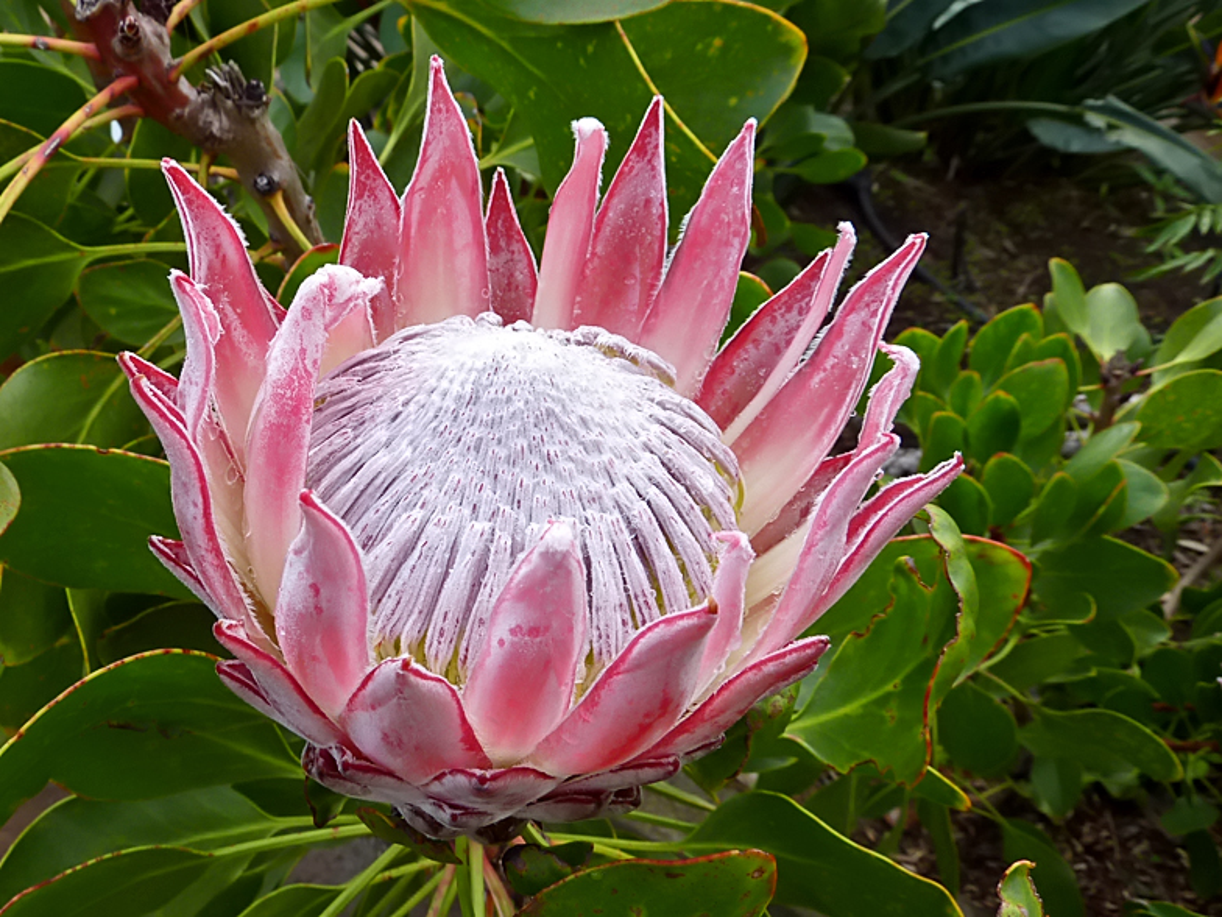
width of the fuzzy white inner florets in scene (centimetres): 8.8
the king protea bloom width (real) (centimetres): 16.5
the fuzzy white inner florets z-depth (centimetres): 28.9
